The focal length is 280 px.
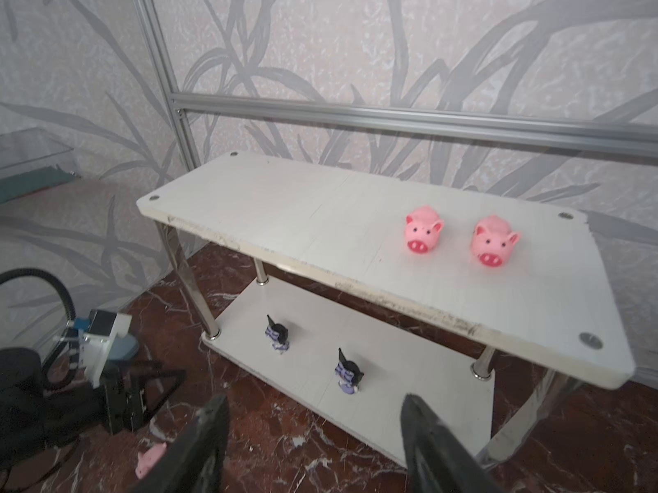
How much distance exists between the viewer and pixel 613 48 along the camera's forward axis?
37.0 cm

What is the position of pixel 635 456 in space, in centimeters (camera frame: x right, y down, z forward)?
(46.0, 29.6, 44.8)

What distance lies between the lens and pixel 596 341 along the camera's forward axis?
0.640 feet

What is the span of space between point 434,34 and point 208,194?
40.7 cm

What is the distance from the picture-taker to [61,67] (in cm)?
53.6

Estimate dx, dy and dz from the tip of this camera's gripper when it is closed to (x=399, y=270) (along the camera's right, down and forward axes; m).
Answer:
(0.068, -0.031, 0.156)

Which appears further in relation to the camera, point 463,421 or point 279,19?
point 279,19

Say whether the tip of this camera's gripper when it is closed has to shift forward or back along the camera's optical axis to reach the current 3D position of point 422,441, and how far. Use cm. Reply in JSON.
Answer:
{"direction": "back", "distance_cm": 1.7}

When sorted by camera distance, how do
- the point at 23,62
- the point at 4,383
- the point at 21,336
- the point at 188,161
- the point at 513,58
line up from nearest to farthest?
the point at 4,383 → the point at 513,58 → the point at 23,62 → the point at 21,336 → the point at 188,161

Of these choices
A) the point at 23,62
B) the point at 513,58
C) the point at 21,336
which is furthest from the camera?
the point at 21,336

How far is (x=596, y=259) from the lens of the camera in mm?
256

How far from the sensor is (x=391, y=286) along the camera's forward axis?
234mm

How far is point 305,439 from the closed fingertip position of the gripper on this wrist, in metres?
0.445

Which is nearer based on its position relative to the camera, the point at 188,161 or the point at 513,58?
the point at 513,58

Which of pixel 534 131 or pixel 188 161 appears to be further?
pixel 188 161

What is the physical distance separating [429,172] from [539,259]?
32.7cm

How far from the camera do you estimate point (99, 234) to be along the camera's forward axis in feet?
2.184

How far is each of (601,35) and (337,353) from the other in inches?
21.67

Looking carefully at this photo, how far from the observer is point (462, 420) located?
421 millimetres

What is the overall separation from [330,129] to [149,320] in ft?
1.961

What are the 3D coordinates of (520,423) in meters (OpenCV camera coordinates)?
(0.170, 0.149, 0.261)

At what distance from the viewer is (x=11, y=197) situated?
43.5cm

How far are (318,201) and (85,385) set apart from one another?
1.213 ft

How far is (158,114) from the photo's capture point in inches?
28.34

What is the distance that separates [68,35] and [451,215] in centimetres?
79.0

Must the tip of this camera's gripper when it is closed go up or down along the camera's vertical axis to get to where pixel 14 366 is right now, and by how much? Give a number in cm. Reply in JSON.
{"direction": "down", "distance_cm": 6.6}

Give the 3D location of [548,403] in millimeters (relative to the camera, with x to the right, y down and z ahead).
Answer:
(168, 113, 224)
